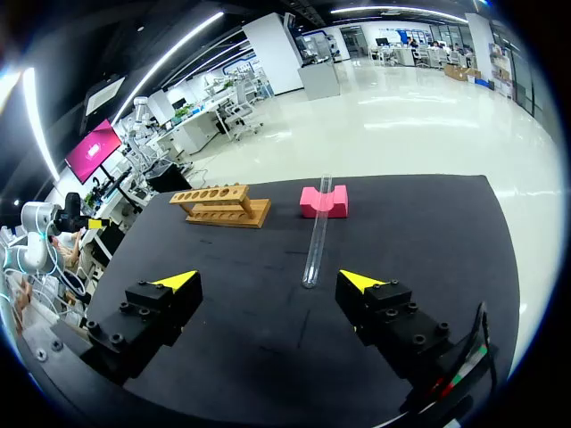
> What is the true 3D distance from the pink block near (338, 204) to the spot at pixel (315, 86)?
3.7 m
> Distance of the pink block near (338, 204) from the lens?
0.3 m
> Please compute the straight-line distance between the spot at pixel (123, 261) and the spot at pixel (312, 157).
1.9 m
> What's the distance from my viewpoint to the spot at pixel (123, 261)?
0.5 m
